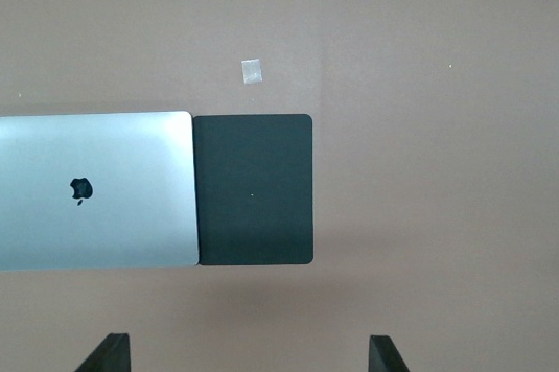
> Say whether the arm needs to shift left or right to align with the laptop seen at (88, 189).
Left
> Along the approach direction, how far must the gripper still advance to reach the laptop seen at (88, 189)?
367 mm
